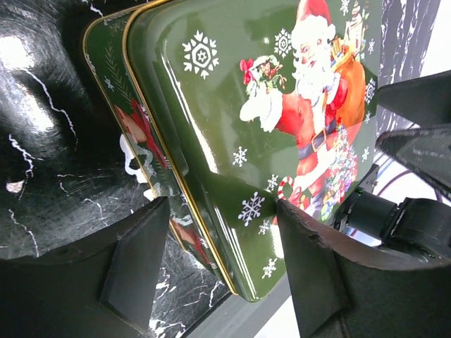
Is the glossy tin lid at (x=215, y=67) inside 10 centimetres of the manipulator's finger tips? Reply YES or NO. YES
